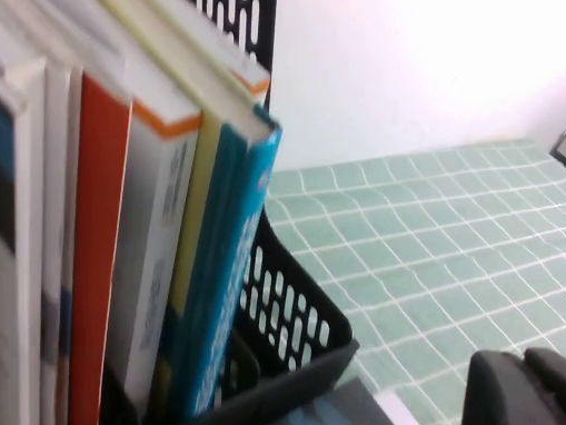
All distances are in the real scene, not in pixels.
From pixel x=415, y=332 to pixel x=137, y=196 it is 15.8 in.
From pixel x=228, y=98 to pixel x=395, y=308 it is 16.1 in.
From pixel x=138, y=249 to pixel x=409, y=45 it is 20.2 in.
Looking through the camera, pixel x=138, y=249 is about 11.3 in away.
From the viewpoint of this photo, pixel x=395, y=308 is 24.7 in away.
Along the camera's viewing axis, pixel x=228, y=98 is 10.2 in out.
